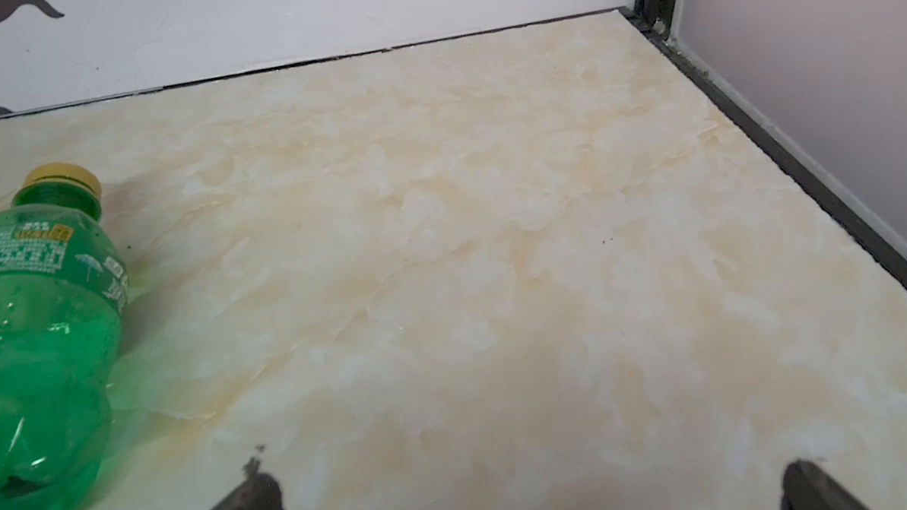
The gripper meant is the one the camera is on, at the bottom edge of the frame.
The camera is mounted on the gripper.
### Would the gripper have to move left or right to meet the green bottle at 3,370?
left

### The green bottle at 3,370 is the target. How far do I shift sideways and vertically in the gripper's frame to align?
left 173 millimetres, down 35 millimetres

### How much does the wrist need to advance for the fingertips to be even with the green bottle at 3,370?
~67 millimetres

